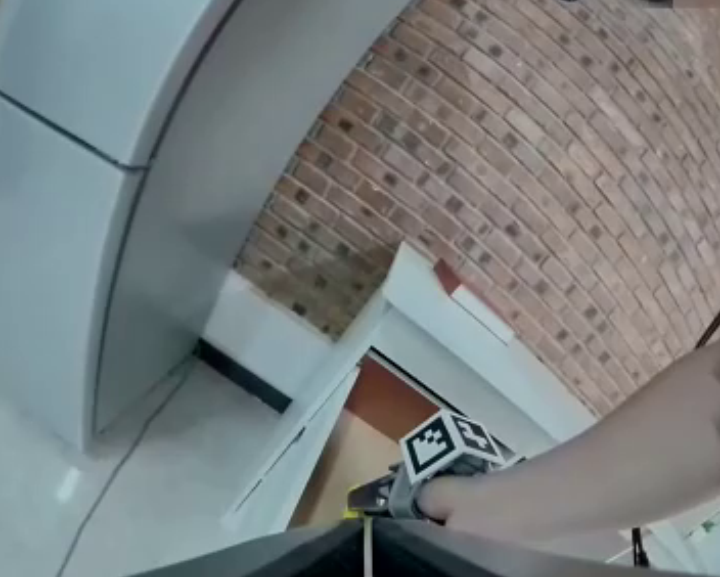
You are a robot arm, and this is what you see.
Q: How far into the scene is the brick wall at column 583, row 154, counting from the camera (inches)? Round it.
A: 31 inches
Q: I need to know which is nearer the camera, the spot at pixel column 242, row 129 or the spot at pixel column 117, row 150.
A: The spot at pixel column 117, row 150
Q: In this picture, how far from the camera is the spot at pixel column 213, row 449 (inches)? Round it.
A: 31 inches
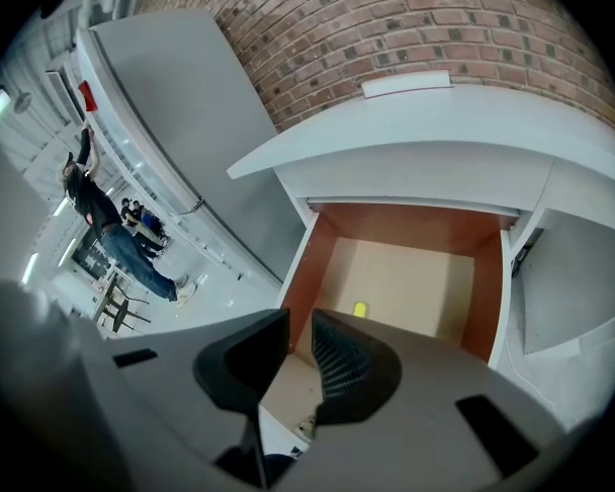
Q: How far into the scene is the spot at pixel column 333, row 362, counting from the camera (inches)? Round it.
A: 3 inches
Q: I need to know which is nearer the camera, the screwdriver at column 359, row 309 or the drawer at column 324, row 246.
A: The screwdriver
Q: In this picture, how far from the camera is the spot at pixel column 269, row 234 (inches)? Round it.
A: 28 inches
